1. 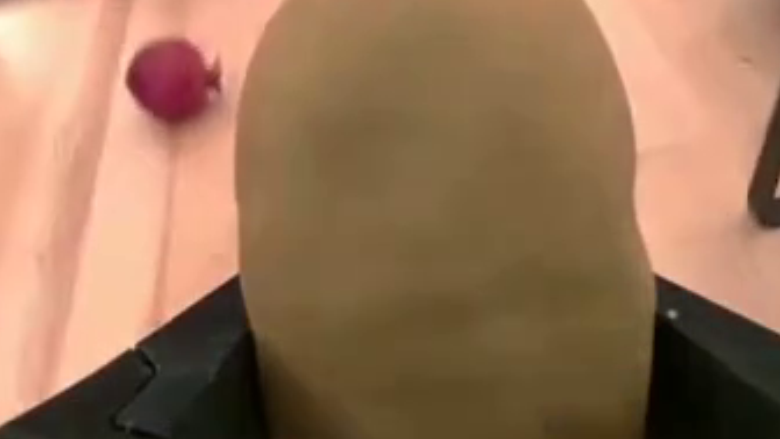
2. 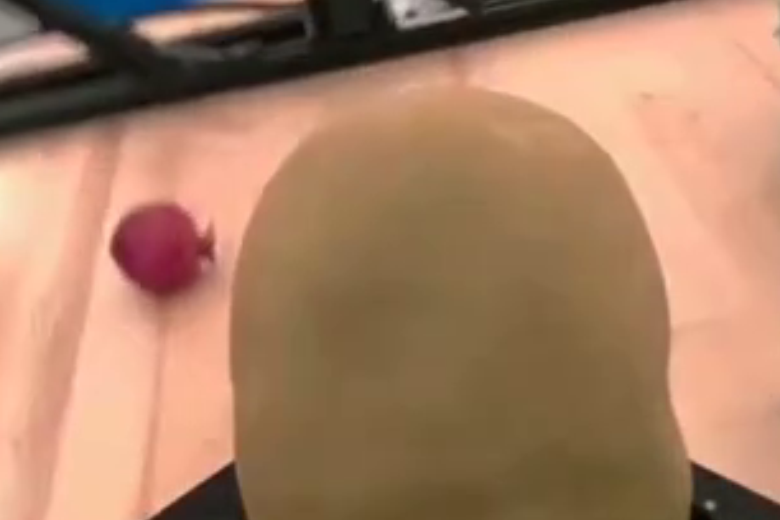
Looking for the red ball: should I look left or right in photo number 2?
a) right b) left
b
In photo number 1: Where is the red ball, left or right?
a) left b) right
a
